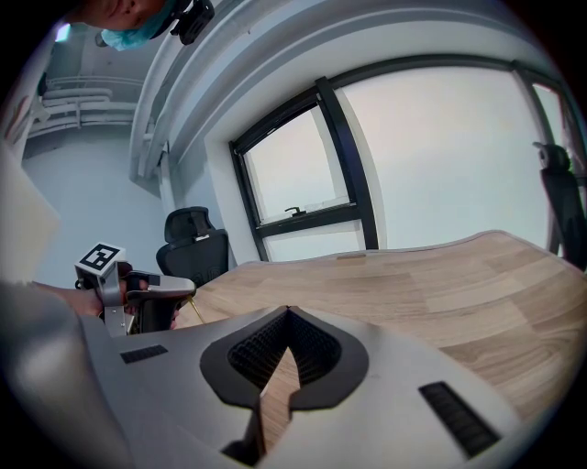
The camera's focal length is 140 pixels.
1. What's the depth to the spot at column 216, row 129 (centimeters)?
83.2 cm
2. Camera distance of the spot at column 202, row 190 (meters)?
1.027 m
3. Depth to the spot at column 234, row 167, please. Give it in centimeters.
109.4 cm
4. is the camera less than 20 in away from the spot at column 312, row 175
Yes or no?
No
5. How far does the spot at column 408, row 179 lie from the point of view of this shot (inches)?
24.6 in
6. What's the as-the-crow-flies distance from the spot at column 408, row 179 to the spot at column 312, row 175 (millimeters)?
604 mm
